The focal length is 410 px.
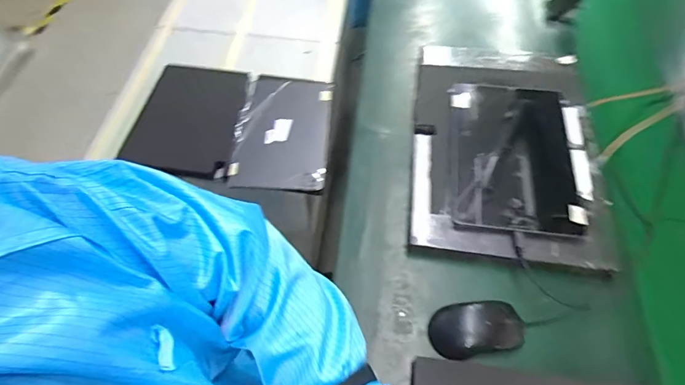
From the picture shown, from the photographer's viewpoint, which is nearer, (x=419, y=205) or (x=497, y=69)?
(x=419, y=205)

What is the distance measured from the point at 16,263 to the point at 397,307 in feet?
1.311

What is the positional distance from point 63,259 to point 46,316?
0.030 meters

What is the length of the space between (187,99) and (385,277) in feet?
1.828

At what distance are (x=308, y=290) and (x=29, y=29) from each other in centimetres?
204.0

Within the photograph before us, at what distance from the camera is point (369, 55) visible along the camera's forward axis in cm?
77.3

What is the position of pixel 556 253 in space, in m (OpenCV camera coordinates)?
(0.272, 0.078, 0.516)

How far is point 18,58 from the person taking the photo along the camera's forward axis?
1419 millimetres

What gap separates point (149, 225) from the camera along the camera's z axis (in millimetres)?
279

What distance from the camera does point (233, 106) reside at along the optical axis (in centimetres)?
80.9

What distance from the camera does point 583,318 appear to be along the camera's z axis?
0.501 m

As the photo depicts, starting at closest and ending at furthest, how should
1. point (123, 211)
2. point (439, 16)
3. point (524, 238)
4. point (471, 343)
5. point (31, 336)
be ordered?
point (31, 336), point (123, 211), point (471, 343), point (524, 238), point (439, 16)

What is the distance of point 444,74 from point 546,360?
1.485 feet

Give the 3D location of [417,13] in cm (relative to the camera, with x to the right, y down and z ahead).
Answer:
(15.0, -35.7, 81.1)

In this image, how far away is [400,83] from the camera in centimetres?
69.9

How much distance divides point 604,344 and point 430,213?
25.6 centimetres

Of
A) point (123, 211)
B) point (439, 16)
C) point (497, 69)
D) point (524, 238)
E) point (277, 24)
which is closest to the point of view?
point (123, 211)

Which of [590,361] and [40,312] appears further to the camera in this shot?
[590,361]

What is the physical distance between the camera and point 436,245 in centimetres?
53.4

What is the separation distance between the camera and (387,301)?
0.511m

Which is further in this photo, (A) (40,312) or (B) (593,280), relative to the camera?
(B) (593,280)

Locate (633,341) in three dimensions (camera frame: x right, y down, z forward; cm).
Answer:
(34.9, 17.8, 48.5)

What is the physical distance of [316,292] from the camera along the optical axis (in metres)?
0.379
